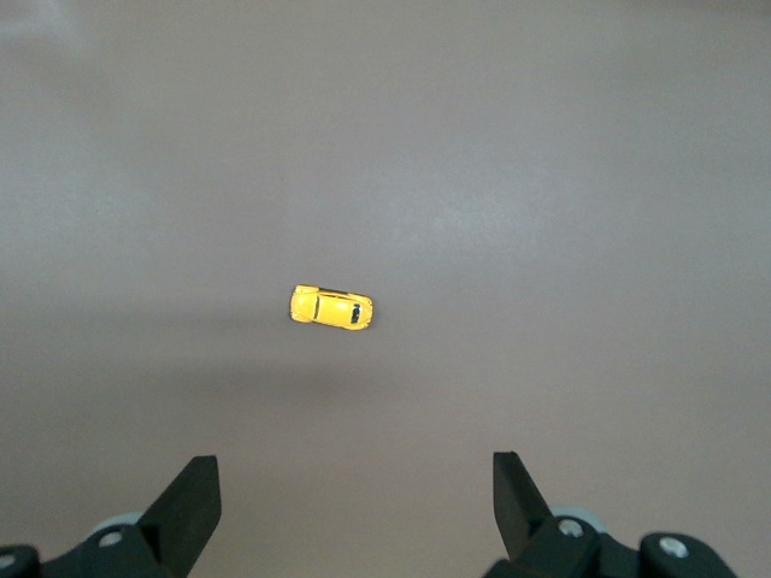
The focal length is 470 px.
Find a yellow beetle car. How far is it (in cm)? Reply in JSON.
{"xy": [333, 307], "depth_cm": 58.3}
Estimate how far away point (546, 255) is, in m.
0.615
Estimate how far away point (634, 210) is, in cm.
61.0
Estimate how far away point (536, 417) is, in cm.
63.0
